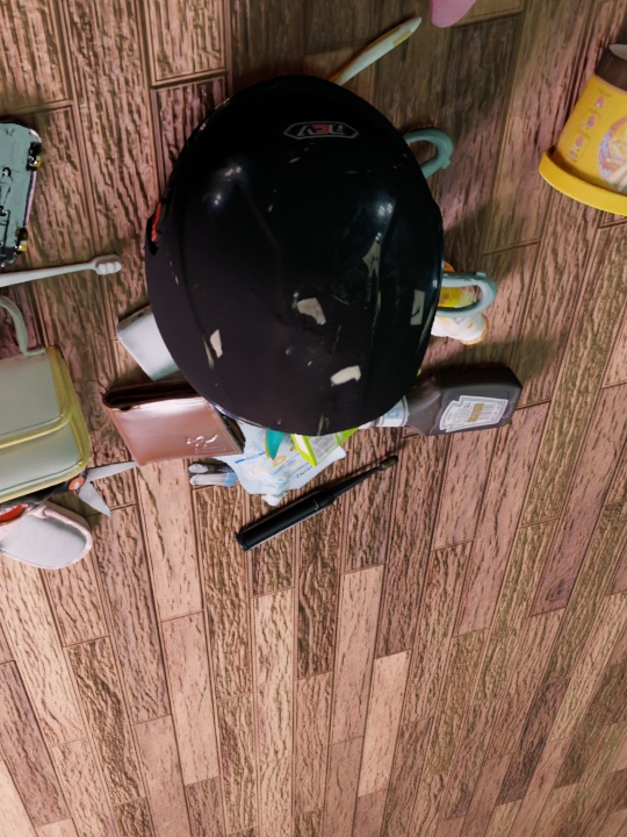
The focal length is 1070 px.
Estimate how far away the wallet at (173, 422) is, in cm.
105.4
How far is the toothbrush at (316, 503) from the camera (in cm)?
125.2
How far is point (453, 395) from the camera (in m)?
1.141
